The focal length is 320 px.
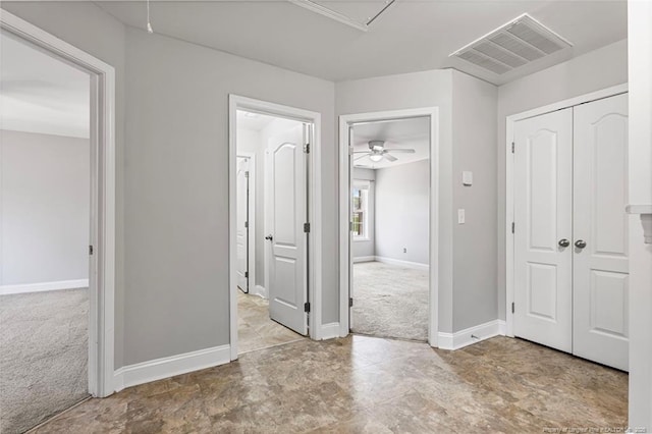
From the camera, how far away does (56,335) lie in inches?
126

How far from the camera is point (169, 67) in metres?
2.39

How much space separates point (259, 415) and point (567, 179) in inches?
119

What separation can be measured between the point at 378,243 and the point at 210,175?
6.87m

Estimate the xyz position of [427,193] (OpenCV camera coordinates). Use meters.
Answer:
(2.35, -0.55, 7.41)

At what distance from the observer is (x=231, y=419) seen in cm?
188

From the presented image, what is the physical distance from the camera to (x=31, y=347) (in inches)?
114

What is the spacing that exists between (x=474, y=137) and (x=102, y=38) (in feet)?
9.98

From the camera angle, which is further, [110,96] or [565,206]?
[565,206]

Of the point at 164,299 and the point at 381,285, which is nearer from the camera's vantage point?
the point at 164,299

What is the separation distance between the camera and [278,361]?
2.65 meters

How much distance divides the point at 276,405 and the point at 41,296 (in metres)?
4.77

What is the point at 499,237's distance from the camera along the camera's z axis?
3.22 metres

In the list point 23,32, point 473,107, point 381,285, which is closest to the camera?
point 23,32

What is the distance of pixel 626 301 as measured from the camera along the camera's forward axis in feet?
7.97

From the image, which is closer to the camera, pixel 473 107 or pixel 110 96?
pixel 110 96

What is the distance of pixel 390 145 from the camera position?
630cm

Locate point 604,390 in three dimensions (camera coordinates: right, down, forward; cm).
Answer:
(188, 117, 216)

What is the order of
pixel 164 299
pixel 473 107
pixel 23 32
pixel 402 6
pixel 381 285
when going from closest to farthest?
1. pixel 23 32
2. pixel 402 6
3. pixel 164 299
4. pixel 473 107
5. pixel 381 285

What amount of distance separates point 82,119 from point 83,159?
44.4 inches

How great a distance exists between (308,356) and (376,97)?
244 cm

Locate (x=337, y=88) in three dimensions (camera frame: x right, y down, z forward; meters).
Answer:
(0.12, -1.28, 3.18)

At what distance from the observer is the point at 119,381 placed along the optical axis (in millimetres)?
2172
